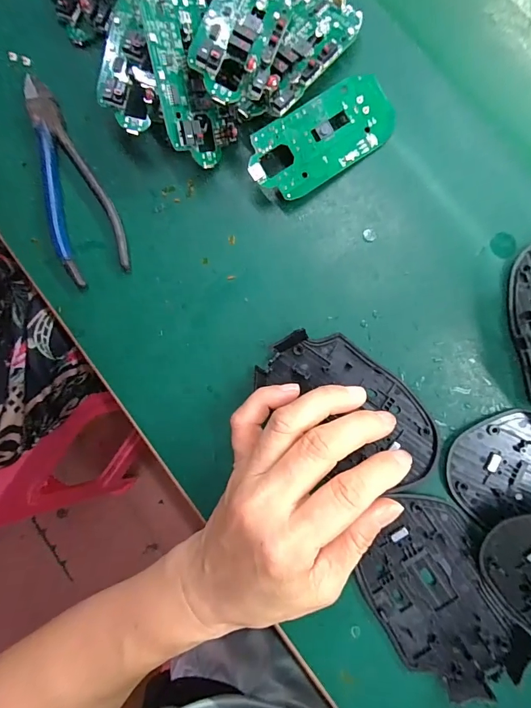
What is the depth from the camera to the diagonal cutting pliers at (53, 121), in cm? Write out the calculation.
Edges: (25, 77), (130, 266)
Actual size across the view ≈ 14.8 cm
Size in pixels = √((130 - 25)² + (266 - 77)²) = 216 px
Focal length ≈ 390 px
Distance from the camera = focal length · actual size / size in pixels = 390 · 14.8 / 216 = 26.7 cm
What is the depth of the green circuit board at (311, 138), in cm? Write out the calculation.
Edges: (252, 179), (387, 98)
Actual size across the view ≈ 9.8 cm
Size in pixels = √((387 - 252)² + (179 - 98)²) = 157 px
Distance from the camera = focal length · actual size / size in pixels = 390 · 9.8 / 157 = 24.3 cm
